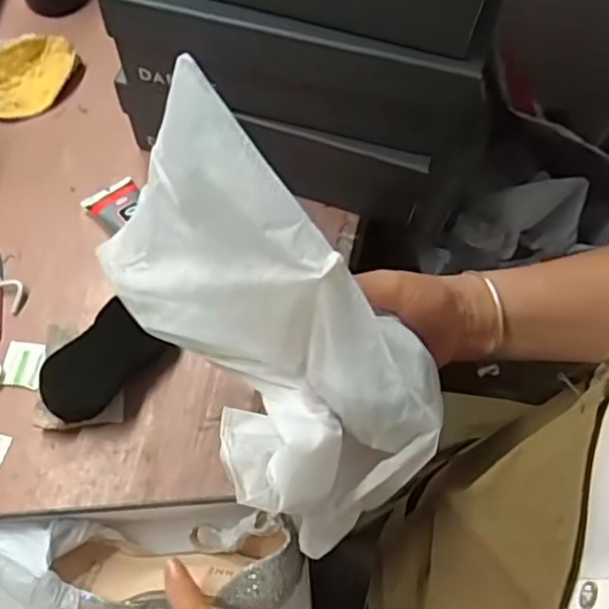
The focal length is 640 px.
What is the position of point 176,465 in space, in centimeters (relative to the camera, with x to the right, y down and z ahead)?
(-11.5, 14.4, 55.0)

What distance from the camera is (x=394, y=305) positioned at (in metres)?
0.370

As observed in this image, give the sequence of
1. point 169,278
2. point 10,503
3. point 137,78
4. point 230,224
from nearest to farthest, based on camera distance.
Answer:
point 230,224, point 169,278, point 10,503, point 137,78

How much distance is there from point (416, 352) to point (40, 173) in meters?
0.500

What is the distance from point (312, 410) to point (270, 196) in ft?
0.390

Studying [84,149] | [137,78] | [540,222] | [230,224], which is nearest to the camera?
[230,224]

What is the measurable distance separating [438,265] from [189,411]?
0.326 meters

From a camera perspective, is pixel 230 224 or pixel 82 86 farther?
pixel 82 86

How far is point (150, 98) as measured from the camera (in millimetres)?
614

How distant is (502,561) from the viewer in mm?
335

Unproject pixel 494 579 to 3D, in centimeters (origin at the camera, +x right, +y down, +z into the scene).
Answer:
(10.2, 14.9, 33.9)

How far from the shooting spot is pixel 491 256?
2.507ft

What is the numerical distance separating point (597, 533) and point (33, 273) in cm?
54.5

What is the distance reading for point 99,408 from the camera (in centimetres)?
55.8

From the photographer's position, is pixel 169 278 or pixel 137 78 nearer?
pixel 169 278

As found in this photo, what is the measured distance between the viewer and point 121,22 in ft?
1.770

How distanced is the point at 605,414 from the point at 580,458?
0.024 m

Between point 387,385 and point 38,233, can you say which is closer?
point 387,385

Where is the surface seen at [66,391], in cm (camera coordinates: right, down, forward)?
(-21.0, 7.8, 54.7)

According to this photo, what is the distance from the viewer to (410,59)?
1.634 feet

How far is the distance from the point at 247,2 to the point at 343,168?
162mm

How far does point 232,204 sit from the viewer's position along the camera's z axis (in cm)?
31.8

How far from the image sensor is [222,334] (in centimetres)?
35.6
